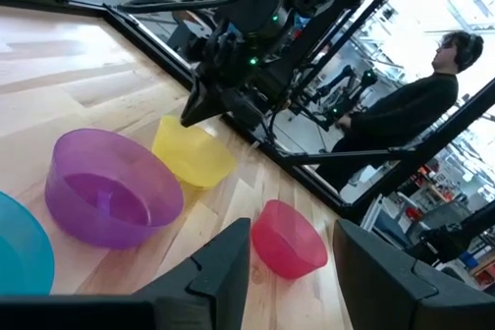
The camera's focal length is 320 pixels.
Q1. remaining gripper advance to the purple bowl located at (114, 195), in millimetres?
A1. Around 198 millimetres.

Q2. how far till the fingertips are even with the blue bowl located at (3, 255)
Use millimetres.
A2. Around 73 millimetres.

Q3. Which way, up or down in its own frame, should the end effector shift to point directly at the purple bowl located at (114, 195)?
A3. Down.

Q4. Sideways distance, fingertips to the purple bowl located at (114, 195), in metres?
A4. Left: 0.166 metres.

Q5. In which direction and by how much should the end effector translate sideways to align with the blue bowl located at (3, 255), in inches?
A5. Left: 7.0 inches.

